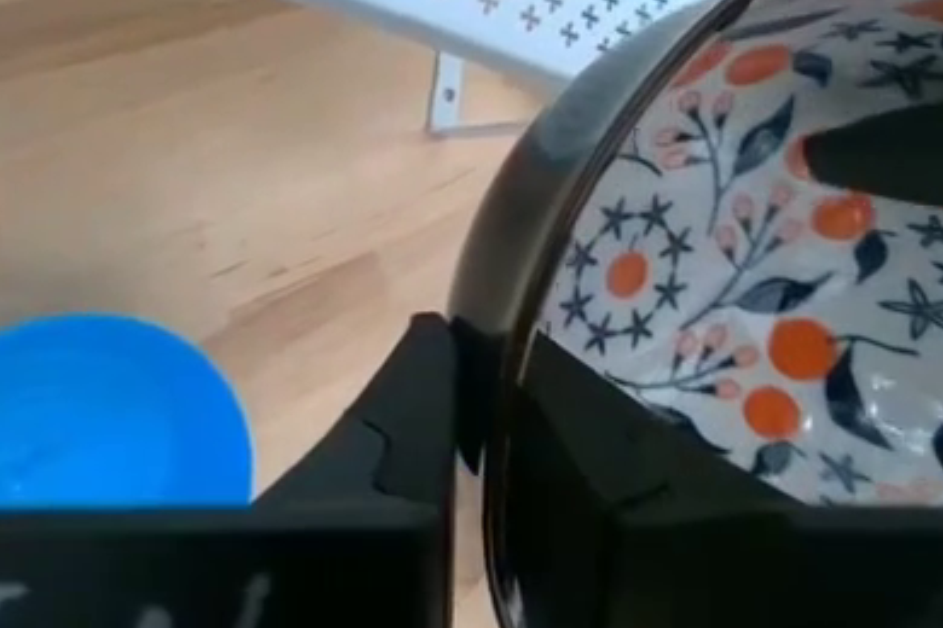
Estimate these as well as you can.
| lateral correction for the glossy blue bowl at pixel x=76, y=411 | 12.9 centimeters to the left |
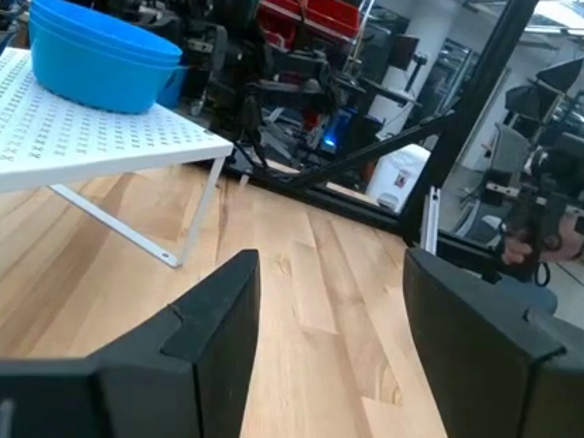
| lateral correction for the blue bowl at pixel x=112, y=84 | 14.6 centimeters to the left |
